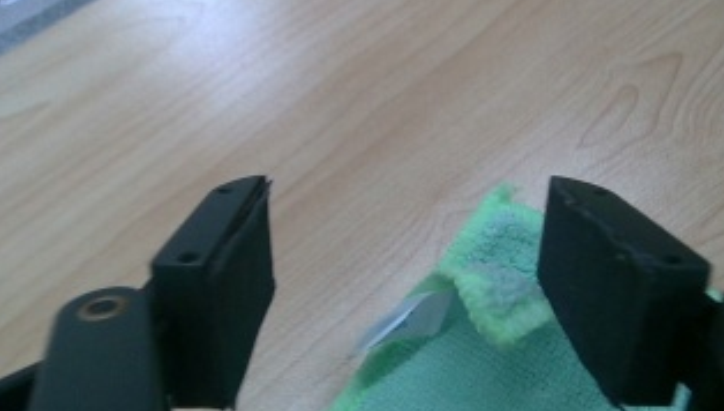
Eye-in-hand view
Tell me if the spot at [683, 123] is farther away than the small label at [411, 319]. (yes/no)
Yes.

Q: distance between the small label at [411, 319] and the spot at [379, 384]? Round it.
The spot at [379, 384] lies at a distance from the small label at [411, 319] of about 0.02 metres.

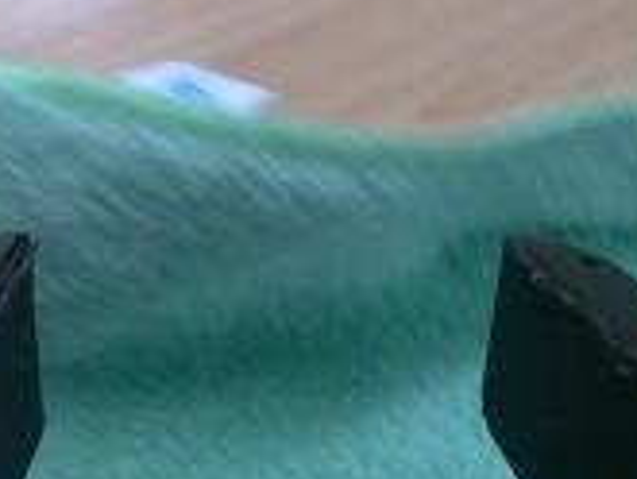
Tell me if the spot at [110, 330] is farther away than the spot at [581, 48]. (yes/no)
No.

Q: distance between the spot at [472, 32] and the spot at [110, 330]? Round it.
The spot at [110, 330] lies at a distance from the spot at [472, 32] of about 0.14 metres.

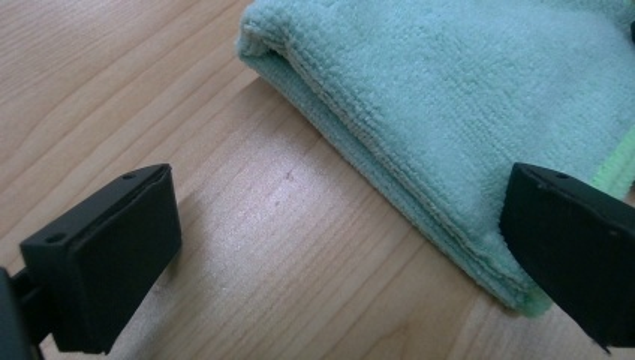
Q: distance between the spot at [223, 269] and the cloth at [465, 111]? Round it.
The cloth at [465, 111] lies at a distance from the spot at [223, 269] of about 0.08 metres.

